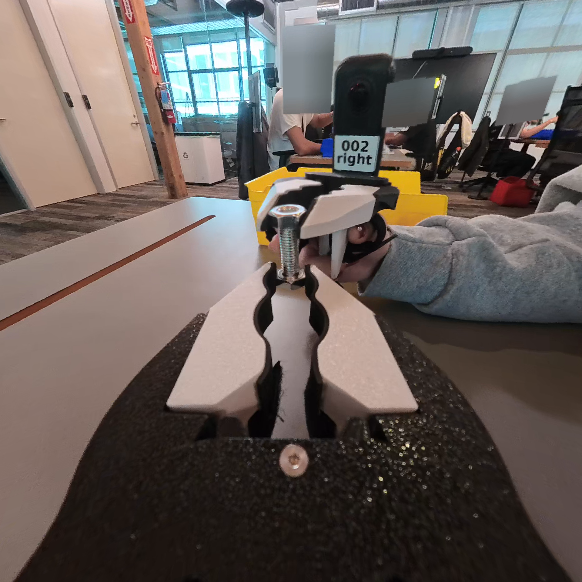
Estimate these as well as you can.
Operator: Between the nut at (290,277) and pixel (54,95), what's the distance? In inches, please. Format: JSON
Robot: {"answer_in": 187.6}
Operator: What's the camera's distance to the grey worktop at (94,315)? In inches, please. Format: JSON
Robot: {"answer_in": 10.6}
Operator: Checking: how far is pixel (365,11) from my camera right now? In inches, please. Format: JSON
Robot: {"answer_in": 182.2}
